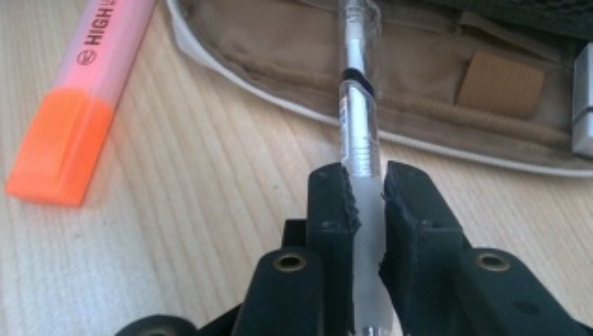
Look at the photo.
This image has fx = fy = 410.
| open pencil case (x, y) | (327, 53) |
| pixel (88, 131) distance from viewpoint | 155 millimeters |
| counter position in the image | (215, 210) |
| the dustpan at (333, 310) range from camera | Dustpan not visible |
